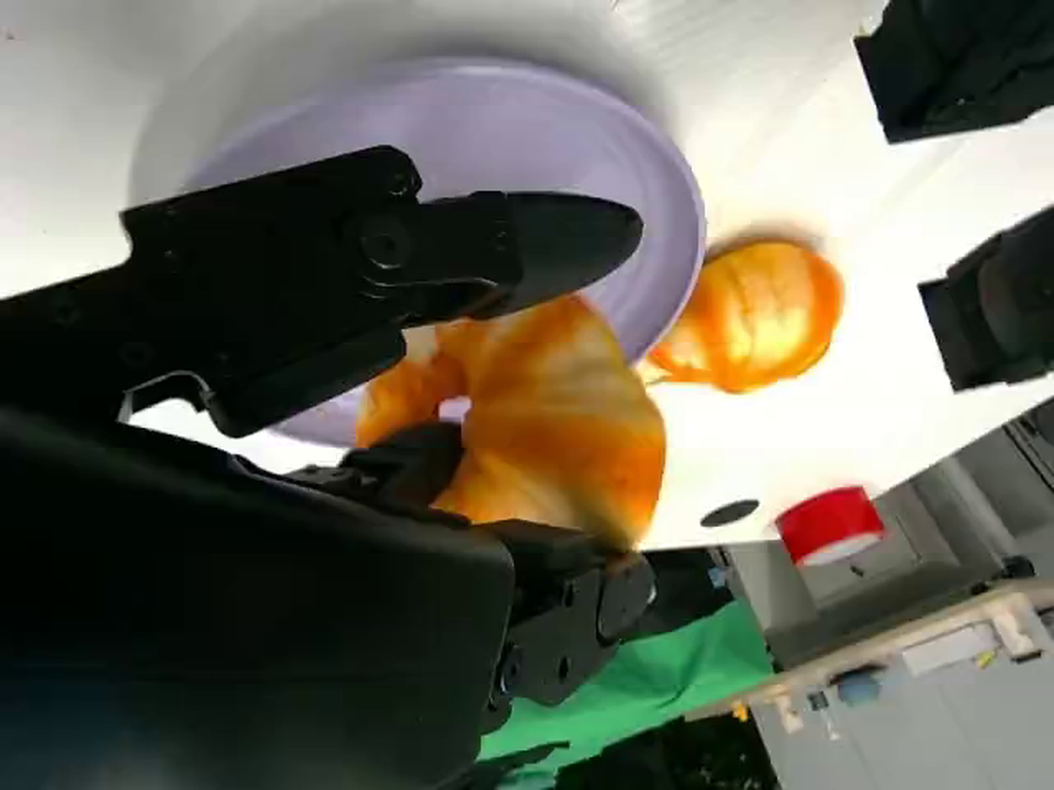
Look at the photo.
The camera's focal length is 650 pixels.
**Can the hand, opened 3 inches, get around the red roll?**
No

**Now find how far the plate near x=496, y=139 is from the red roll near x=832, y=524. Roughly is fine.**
22 inches

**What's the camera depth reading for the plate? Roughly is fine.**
8 inches

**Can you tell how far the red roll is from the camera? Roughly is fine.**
24 inches

